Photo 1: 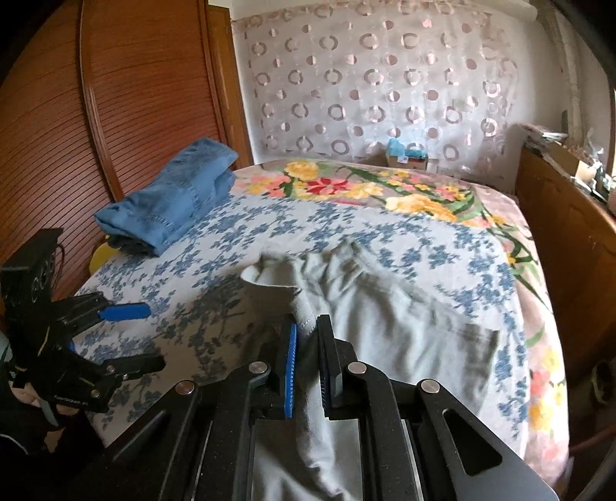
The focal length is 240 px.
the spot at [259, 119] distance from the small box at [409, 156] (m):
1.3
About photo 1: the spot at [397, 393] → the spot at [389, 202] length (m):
0.9
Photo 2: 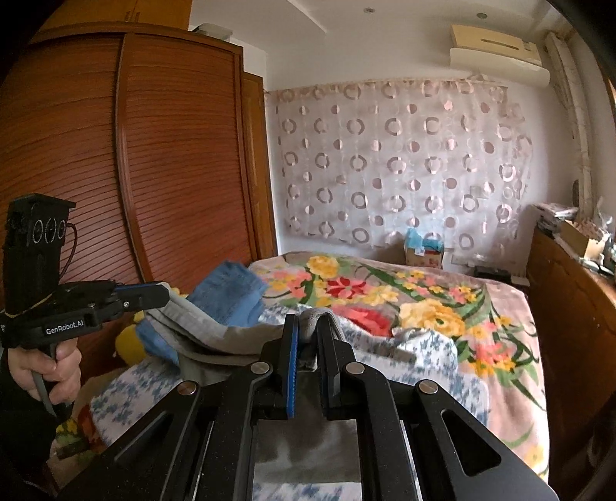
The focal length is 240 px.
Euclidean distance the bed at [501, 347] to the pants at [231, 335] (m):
1.0
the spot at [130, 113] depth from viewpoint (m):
0.6
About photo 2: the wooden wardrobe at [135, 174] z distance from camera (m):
0.7
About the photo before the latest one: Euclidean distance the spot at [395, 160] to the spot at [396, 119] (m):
0.4
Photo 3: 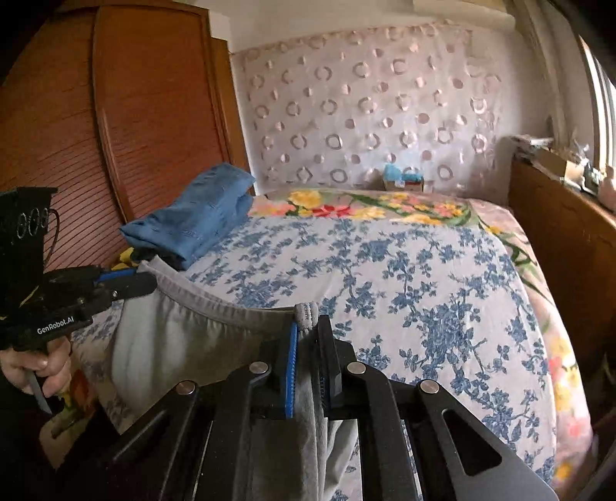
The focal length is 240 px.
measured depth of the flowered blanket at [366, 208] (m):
1.2
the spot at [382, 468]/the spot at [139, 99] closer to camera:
spot at [382, 468]
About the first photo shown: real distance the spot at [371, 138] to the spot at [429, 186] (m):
0.9
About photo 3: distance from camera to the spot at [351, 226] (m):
0.4
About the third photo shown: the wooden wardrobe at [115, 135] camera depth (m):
0.6
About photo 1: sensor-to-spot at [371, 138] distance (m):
1.7
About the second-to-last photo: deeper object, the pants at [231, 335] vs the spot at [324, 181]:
spot at [324, 181]
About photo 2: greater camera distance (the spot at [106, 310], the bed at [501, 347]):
bed at [501, 347]
